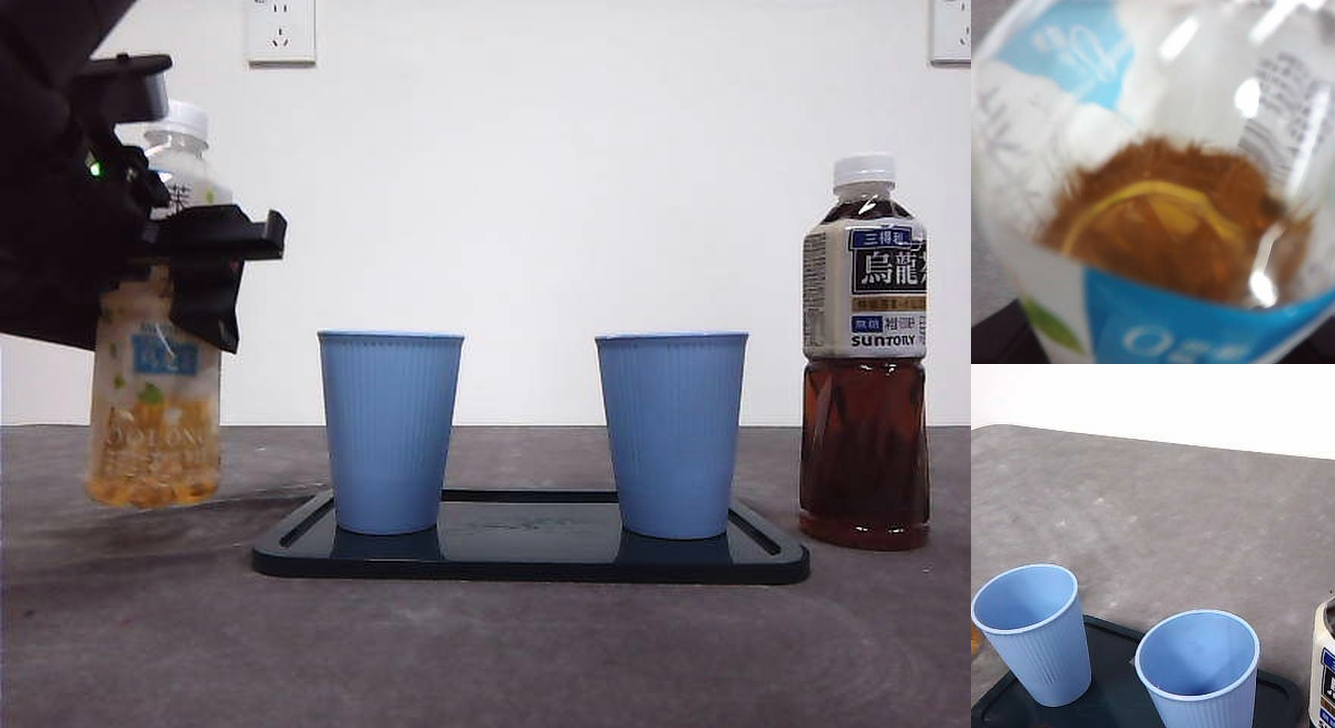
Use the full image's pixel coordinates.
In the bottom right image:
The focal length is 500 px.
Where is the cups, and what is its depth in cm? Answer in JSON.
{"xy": [1037, 631], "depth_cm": 37.1}
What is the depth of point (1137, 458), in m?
0.802
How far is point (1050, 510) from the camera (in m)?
0.711
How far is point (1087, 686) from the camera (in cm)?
45.3
